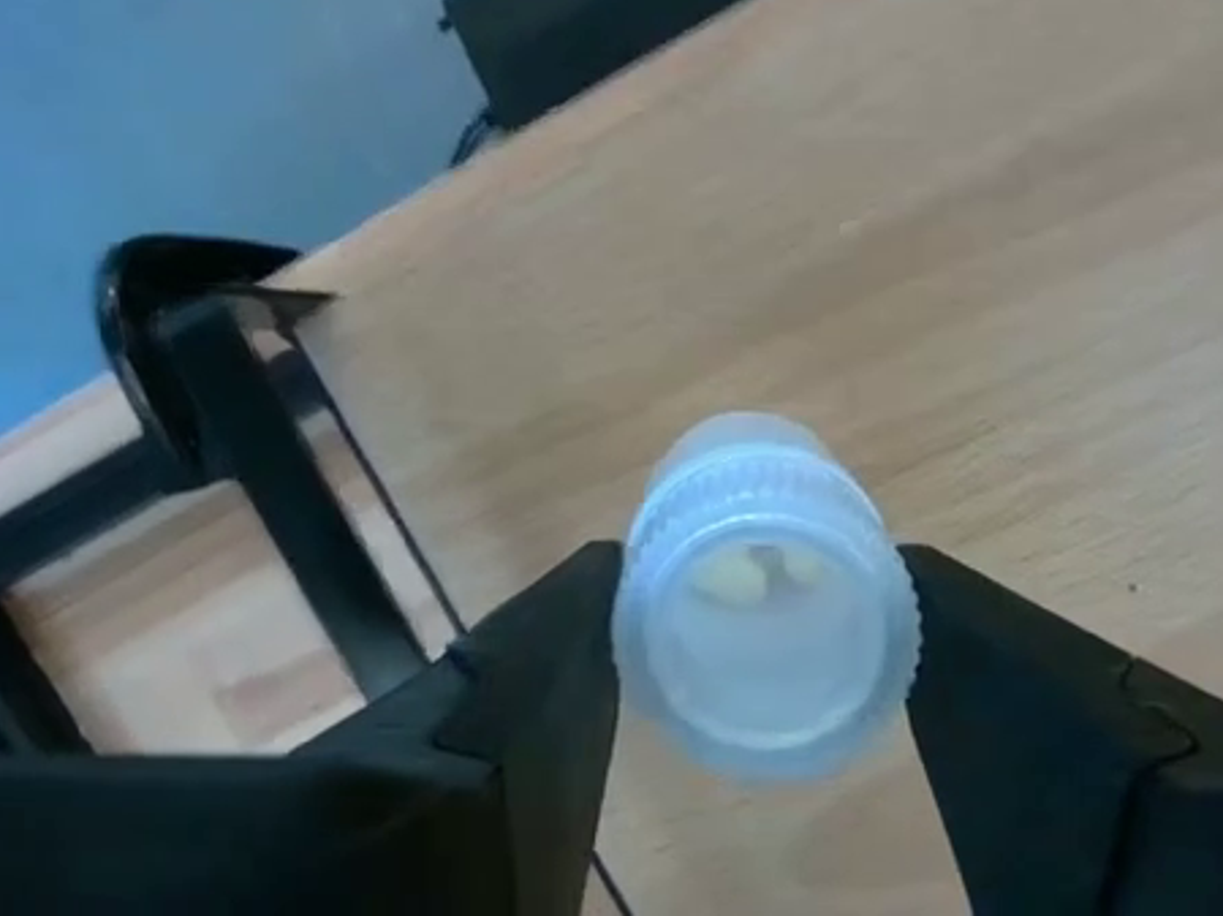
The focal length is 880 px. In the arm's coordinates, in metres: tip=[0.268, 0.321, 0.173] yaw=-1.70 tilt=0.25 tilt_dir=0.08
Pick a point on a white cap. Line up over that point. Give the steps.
White cap: at (762, 631)
Going straight down, the gripper lands at: (774, 587)
Error right in the image ≈ -0.002 m
Error up in the image ≈ 0.000 m
Image right, in the arm's axes = (cos(yaw), sin(yaw)) = (cos(-1.70), sin(-1.70)) = (-0.129, -0.992)
Image up, in the arm's axes = (-sin(yaw), cos(yaw)) = (0.992, -0.129)
Move = error right × image right + error up × image up = -0.002 × (-0.129, -0.992) + 0.000 × (0.992, -0.129) = (0.000, 0.002) m
New position = tip + move = (0.268, 0.321) + (0.000, 0.002) = (0.268, 0.323) m
Length of the move = √(0.000² + 0.002²) = 0.002 m
Lined up already (within 0.02 m)? 0.002 < 0.02, so yes
